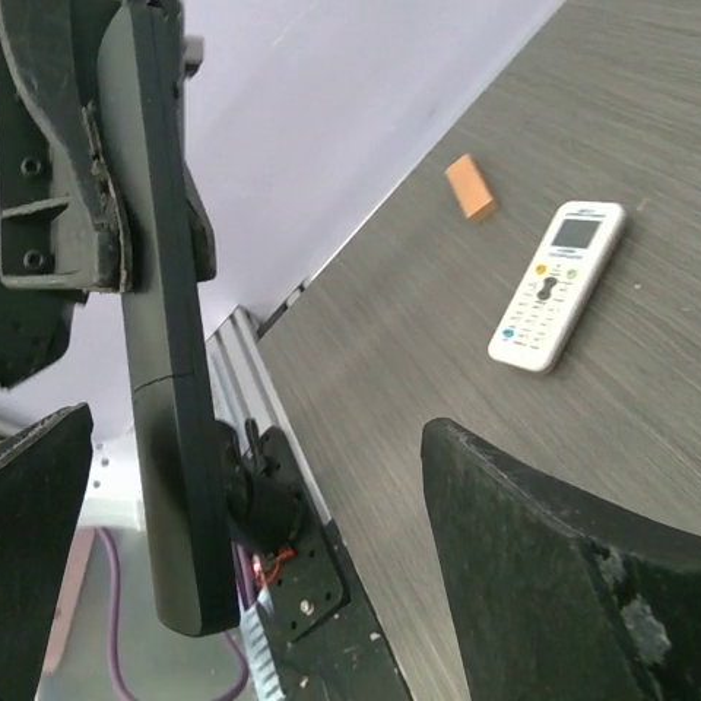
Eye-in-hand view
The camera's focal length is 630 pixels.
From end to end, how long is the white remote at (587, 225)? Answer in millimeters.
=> ~131 mm
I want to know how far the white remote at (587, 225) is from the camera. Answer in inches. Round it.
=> ~17 in
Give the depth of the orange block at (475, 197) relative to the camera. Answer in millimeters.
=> ~550 mm
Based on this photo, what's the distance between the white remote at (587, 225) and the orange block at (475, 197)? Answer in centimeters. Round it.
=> ~12 cm
